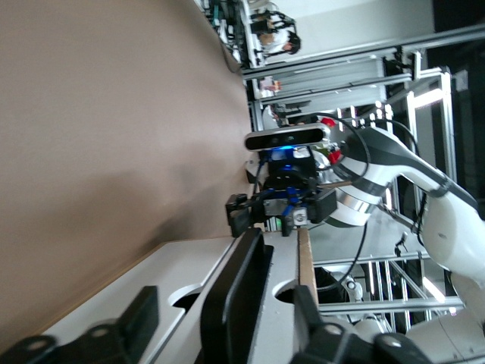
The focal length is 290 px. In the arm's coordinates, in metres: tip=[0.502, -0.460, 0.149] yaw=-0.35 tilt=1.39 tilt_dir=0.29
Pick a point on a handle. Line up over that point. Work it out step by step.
Handle: pixel (245, 280)
Going straight down, the gripper lands at: (226, 296)
Offset right in the picture: about 0.028 m
Offset up in the picture: about 0.014 m
Picture right, in the arm's axes = (cos(yaw), sin(yaw)) = (cos(-0.35), sin(-0.35)) = (0.939, -0.343)
Picture up, in the arm's axes = (-sin(yaw), cos(yaw)) = (0.343, 0.939)
Move = offset right * picture right + offset up * picture up = 0.028 * (0.939, -0.343) + 0.014 * (0.343, 0.939) = (0.031, 0.004) m
Goal = tip + move = (0.502, -0.460) + (0.031, 0.004) = (0.533, -0.456) m
Length of the move = sqrt(0.031^2 + 0.004^2) = 0.031 m
Lined up before moving (within 0.02 m)? 0.031 >= 0.02, so no
